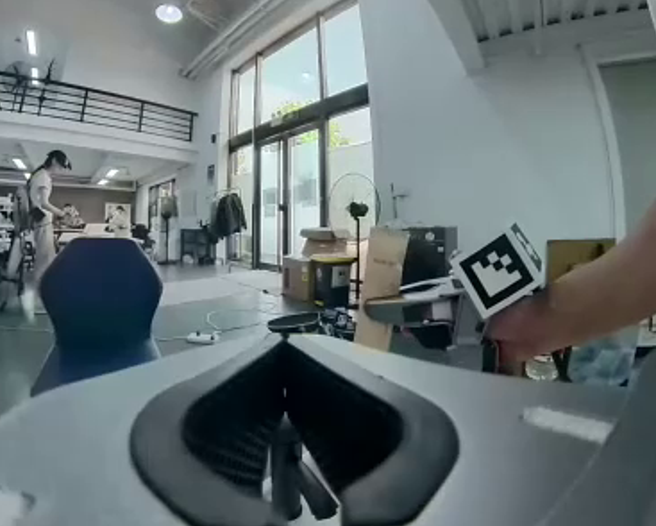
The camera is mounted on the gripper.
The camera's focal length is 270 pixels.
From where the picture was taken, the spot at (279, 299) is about 3.14 meters away.
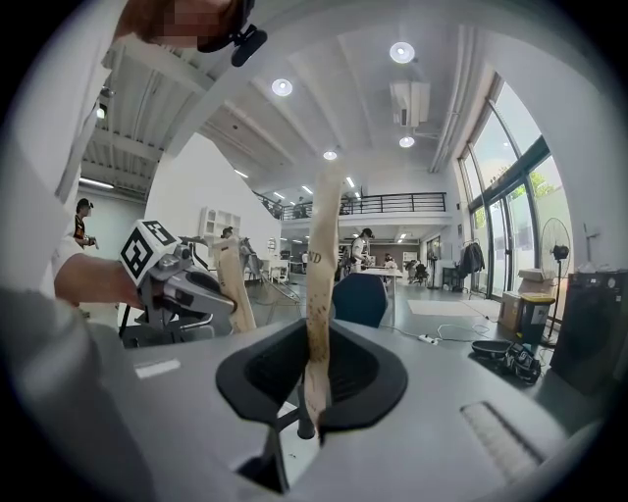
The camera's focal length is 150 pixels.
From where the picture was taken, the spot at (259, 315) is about 2.05 meters away.
